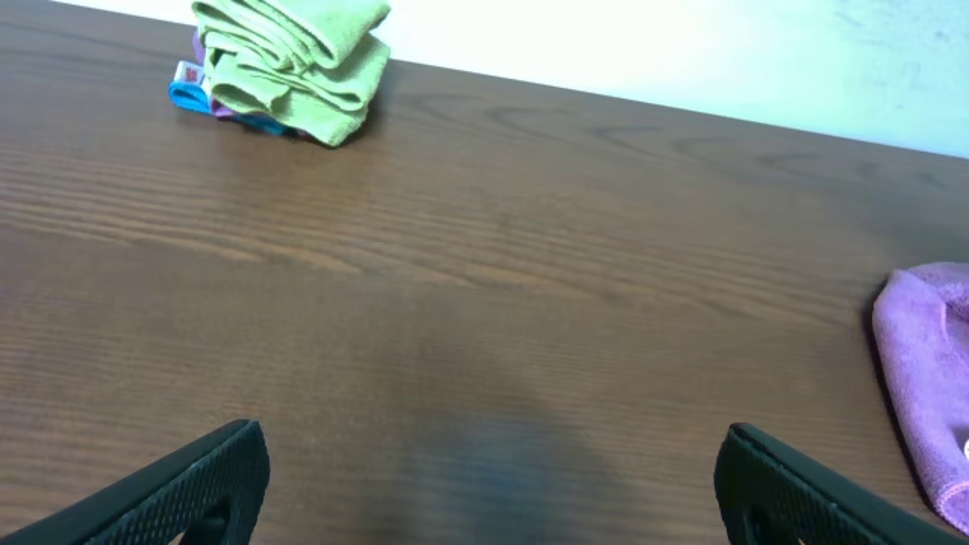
Input: Does the purple cloth near column 919, row 318 appear somewhere other than left of the photo's centre?
Output: Yes
Input: To hide the part of the purple cloth near column 919, row 318, which half of the photo should you cover, the left or right?
Output: Right
